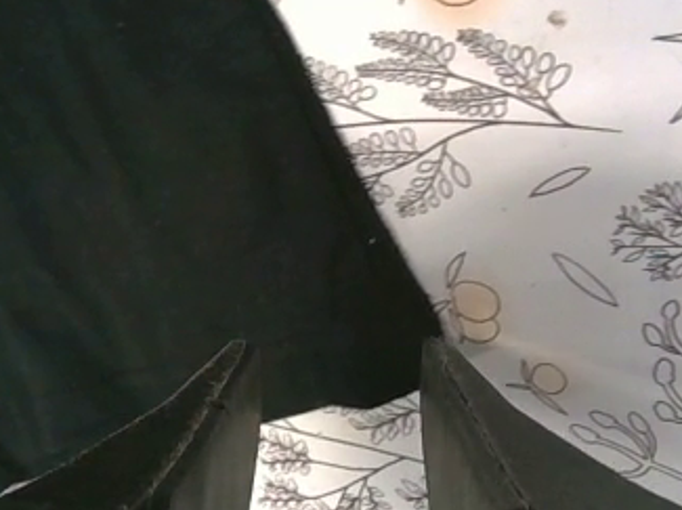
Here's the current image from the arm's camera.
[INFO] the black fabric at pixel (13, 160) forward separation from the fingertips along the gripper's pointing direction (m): 0.06
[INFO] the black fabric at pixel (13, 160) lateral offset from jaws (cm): 8 left
